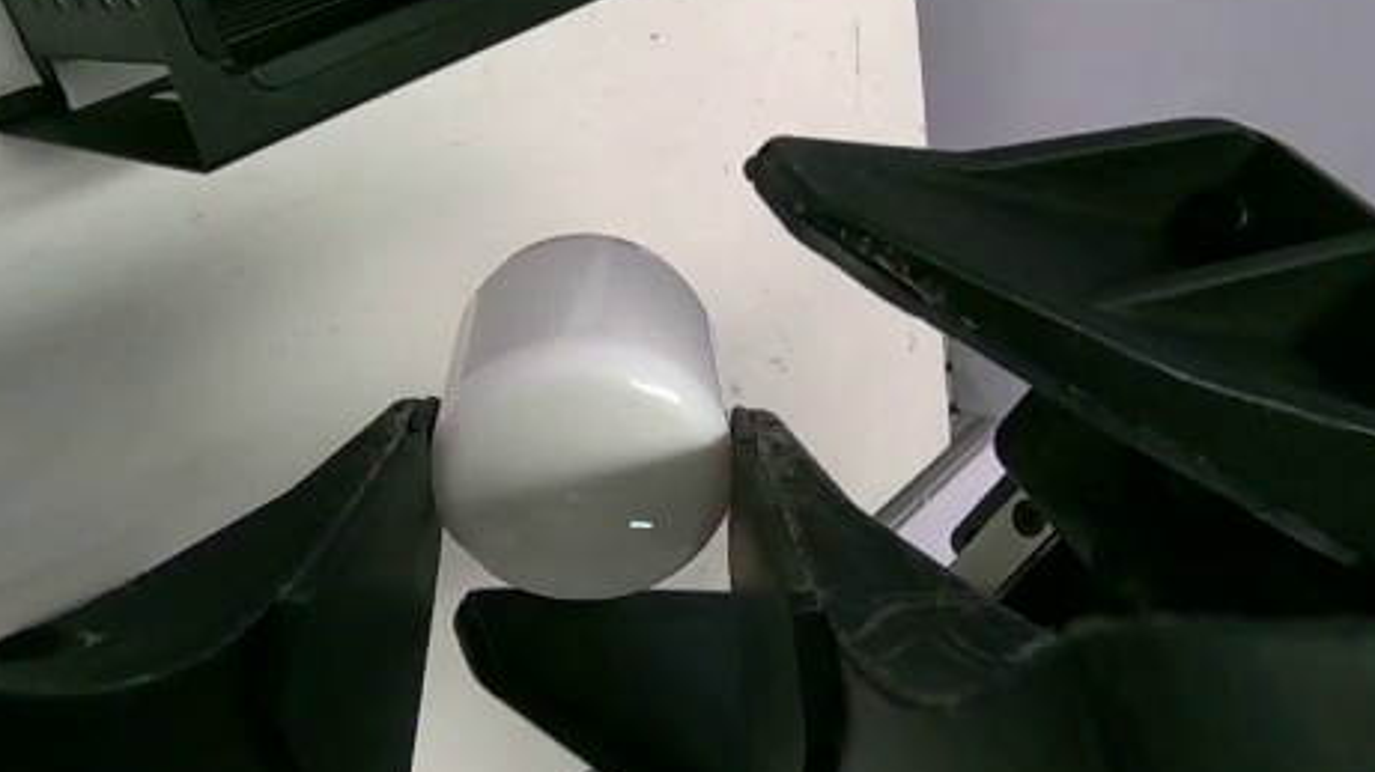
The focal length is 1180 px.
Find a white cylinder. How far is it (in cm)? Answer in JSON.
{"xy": [580, 445], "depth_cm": 13.1}
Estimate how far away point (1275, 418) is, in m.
0.109
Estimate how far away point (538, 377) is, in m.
0.129
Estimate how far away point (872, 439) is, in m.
0.643
